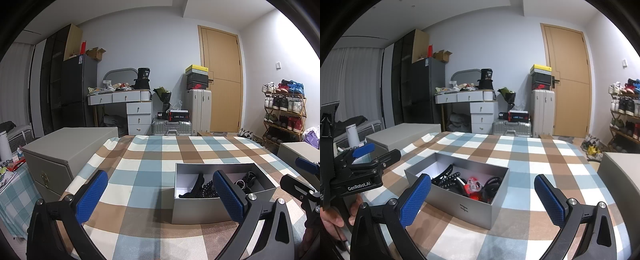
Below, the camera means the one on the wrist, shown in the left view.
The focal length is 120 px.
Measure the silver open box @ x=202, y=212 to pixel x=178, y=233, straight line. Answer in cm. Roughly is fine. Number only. 5
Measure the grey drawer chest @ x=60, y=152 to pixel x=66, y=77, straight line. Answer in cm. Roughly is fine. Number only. 191
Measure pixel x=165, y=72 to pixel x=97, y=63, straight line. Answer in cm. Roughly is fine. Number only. 128
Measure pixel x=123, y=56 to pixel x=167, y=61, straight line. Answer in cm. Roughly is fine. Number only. 77
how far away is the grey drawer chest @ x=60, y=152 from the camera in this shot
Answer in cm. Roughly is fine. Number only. 29
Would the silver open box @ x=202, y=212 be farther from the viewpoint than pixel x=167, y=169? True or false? false
